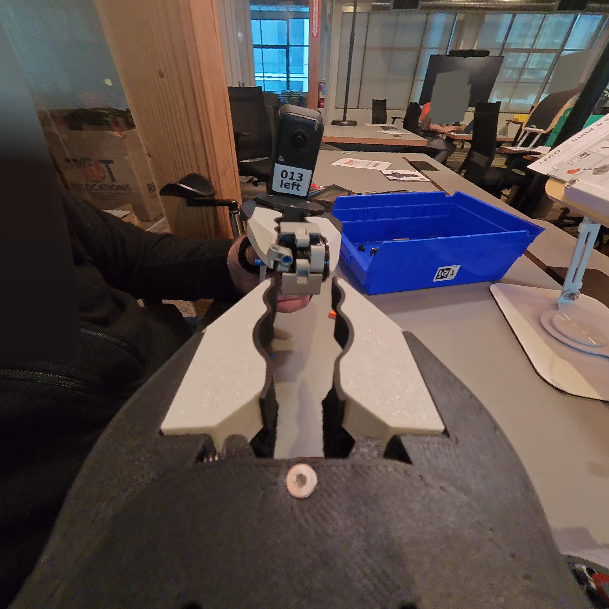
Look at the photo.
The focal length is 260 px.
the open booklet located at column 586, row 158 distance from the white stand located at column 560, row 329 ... 0.242 m.
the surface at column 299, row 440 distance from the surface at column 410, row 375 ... 0.207 m.
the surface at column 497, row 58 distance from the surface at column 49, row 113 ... 6.819 m.
